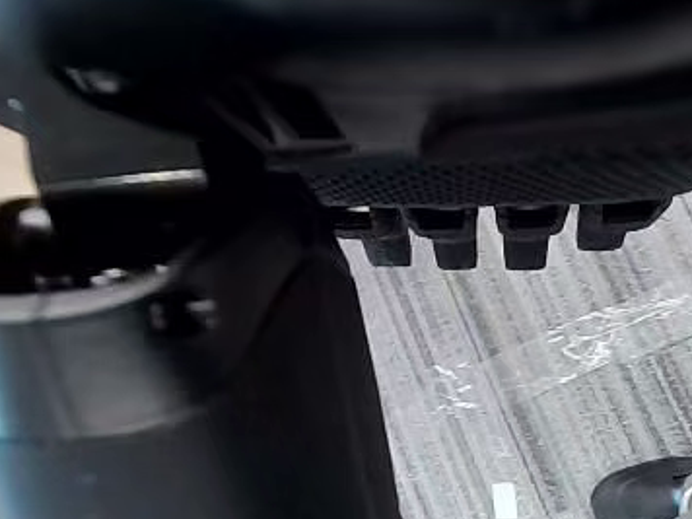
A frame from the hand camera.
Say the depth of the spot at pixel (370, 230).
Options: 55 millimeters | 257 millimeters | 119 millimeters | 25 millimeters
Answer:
119 millimeters
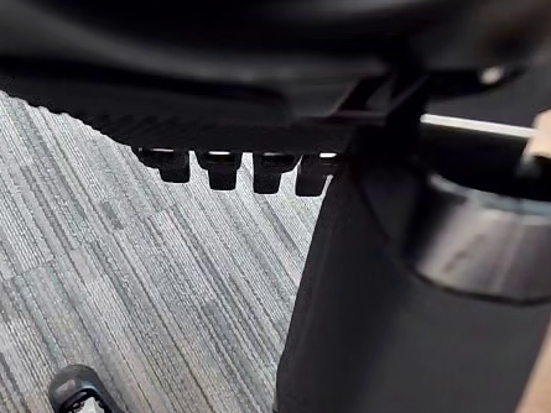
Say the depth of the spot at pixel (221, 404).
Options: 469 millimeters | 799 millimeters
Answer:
469 millimeters
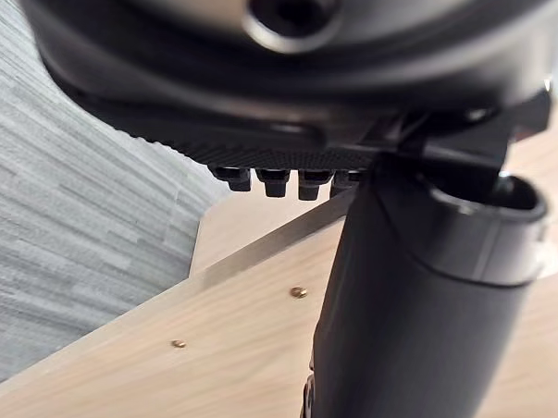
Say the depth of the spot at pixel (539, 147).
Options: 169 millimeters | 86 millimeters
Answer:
86 millimeters
